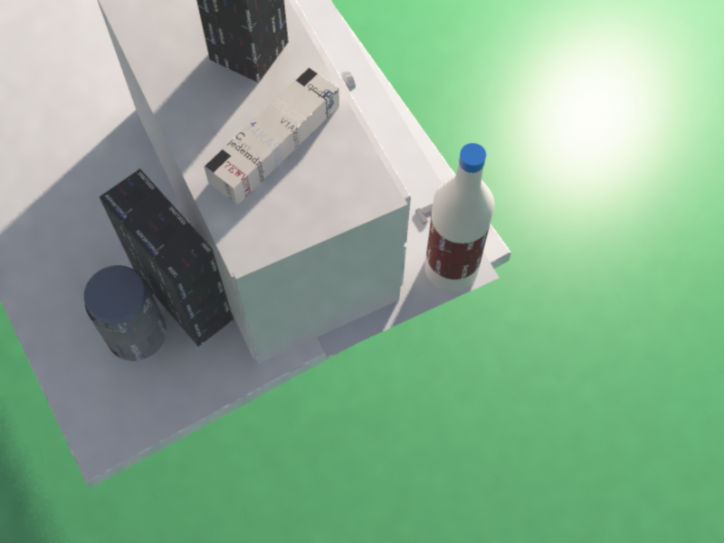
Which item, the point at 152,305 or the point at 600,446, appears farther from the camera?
the point at 600,446

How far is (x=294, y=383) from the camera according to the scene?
2.033m

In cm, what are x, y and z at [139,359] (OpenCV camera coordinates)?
(-29.8, 11.8, 135.7)

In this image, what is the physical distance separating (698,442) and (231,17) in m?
1.325

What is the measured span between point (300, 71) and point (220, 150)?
5.75 inches

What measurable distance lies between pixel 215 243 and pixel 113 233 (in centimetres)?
36.7

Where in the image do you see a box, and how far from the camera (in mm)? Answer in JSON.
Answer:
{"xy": [168, 256], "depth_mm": 1185}

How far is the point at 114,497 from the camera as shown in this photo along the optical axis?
193.6 cm

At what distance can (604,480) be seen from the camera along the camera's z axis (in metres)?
1.951

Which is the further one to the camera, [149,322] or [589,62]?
[589,62]

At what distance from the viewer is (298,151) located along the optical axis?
1.185 m

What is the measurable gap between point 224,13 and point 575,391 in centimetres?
119.1

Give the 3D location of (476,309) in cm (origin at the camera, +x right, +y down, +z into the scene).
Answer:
(23.8, 8.0, 210.1)

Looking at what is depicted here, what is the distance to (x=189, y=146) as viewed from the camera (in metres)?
1.188

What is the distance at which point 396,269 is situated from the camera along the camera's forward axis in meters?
1.305

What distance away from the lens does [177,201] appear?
4.819 feet

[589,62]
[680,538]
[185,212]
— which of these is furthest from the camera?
[589,62]

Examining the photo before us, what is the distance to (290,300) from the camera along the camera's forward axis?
1.231 m
